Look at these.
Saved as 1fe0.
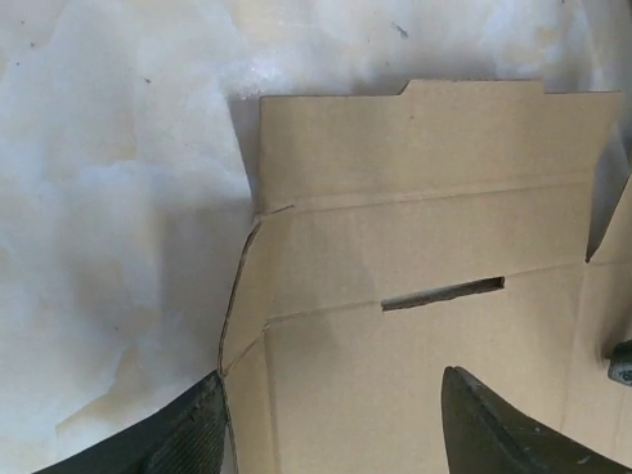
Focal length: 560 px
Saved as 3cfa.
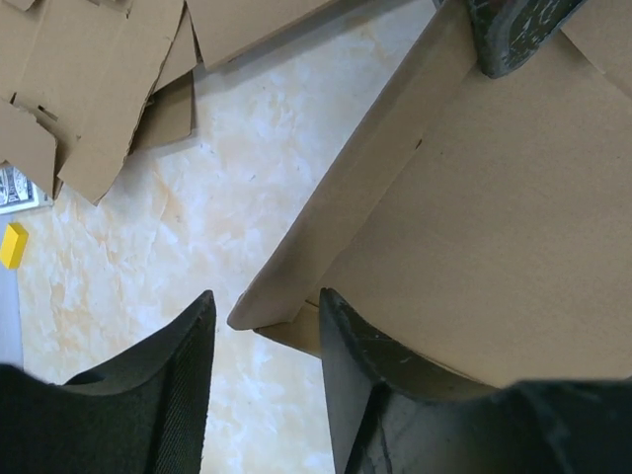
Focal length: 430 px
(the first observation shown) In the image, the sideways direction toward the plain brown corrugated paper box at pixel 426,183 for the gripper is right.
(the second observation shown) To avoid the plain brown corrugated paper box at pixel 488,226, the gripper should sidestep left.
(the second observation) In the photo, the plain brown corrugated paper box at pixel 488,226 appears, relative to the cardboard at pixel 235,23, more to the right.
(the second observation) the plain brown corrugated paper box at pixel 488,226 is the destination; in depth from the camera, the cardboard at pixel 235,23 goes closer
